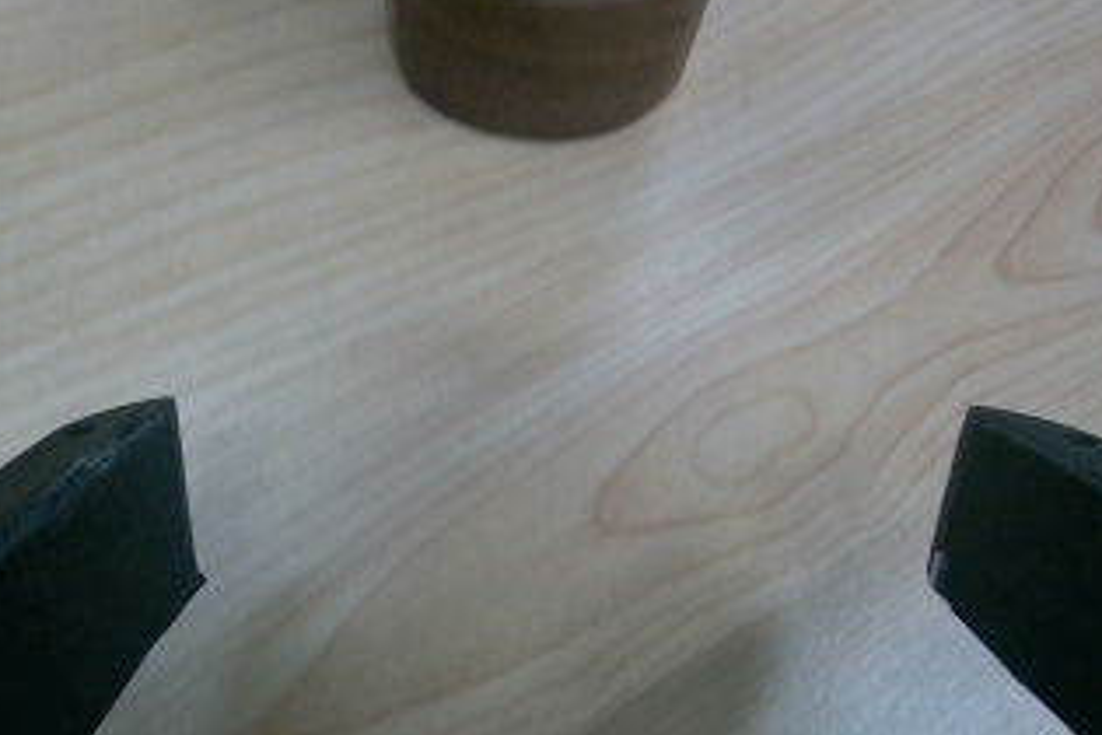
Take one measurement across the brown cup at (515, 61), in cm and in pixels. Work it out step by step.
Physical size ≈ 5.7 cm
Endpoints: (400, 61), (683, 61)
Size in the image = 683 − 400 = 283 px
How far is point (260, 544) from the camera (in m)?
0.114
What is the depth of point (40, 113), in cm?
14.8
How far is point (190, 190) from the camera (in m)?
0.142
